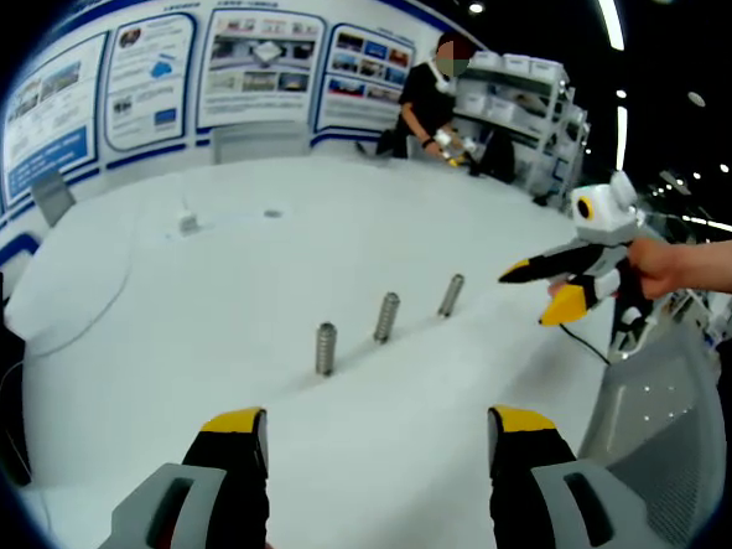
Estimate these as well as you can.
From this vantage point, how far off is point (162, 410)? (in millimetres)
150 millimetres
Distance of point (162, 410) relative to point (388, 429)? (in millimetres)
195 millimetres
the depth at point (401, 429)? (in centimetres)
19 centimetres
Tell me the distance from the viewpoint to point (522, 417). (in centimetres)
8 centimetres
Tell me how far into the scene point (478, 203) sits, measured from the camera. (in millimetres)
831 millimetres
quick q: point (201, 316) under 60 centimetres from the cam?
Yes
